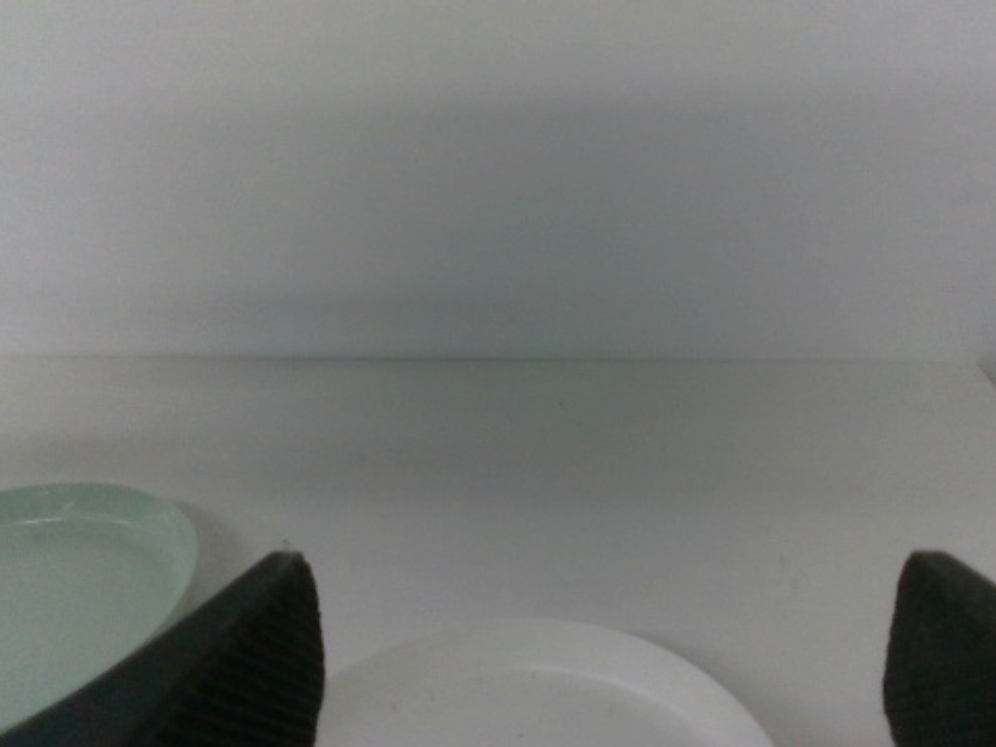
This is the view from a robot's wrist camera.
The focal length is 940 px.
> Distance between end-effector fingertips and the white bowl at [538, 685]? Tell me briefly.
From the end effector fingertips to the white bowl at [538, 685] it is 10.3 inches.
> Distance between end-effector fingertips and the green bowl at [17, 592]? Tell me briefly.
From the end effector fingertips to the green bowl at [17, 592] it is 15.9 inches.
